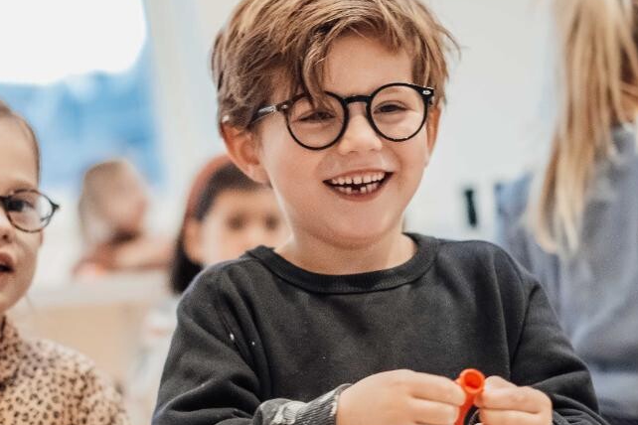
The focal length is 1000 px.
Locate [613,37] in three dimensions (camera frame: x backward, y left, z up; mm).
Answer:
(-1828, -529, 315)

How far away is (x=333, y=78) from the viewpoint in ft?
3.43

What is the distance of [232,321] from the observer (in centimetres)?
106

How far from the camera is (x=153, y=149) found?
4976mm

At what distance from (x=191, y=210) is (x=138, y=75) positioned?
9.40 feet

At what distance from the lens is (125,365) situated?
11.8 feet

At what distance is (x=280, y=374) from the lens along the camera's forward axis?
1.05 metres

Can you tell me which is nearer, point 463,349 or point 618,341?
point 463,349

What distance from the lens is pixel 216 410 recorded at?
99cm

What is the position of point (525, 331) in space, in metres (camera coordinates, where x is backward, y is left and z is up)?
(-1.11, -0.23, -0.13)

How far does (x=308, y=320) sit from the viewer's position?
1.07 metres

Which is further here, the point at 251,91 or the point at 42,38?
the point at 42,38

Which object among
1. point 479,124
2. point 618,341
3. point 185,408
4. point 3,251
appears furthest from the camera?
point 479,124

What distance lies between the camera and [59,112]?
4.68 meters

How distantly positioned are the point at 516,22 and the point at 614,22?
2.51 metres

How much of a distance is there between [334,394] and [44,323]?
2674 mm

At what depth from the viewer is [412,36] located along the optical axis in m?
1.09

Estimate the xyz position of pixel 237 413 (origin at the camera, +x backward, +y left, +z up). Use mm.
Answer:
(-1003, 83, -204)

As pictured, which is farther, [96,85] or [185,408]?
[96,85]

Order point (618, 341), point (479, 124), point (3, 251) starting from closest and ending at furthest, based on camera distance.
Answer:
point (3, 251) < point (618, 341) < point (479, 124)

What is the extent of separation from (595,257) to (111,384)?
865 millimetres

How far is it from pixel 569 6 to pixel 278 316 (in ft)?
3.58

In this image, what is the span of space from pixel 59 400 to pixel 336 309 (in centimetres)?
42
